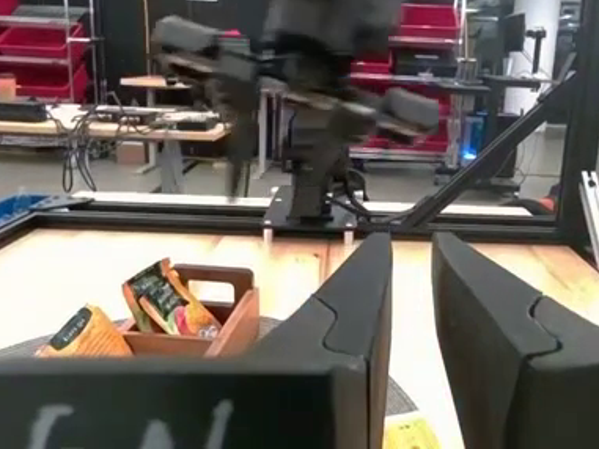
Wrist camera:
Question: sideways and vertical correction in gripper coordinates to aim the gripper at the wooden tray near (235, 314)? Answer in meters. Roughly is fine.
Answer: Left 0.11 m; down 0.17 m

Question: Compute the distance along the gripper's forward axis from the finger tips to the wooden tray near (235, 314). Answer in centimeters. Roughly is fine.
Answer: 22 cm

